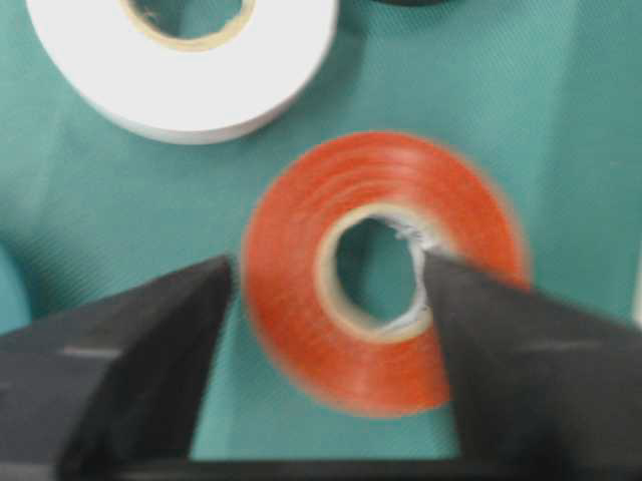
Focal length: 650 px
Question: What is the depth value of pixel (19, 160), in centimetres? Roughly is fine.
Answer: ~17 cm

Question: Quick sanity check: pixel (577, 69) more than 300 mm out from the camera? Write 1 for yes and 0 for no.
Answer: 0

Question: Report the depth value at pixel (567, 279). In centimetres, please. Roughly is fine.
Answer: ~20 cm

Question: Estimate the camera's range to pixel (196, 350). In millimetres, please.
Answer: ~133 mm

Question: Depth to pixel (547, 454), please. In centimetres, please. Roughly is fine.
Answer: ~8 cm

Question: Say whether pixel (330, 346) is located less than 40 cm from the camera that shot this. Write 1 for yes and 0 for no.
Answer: 1

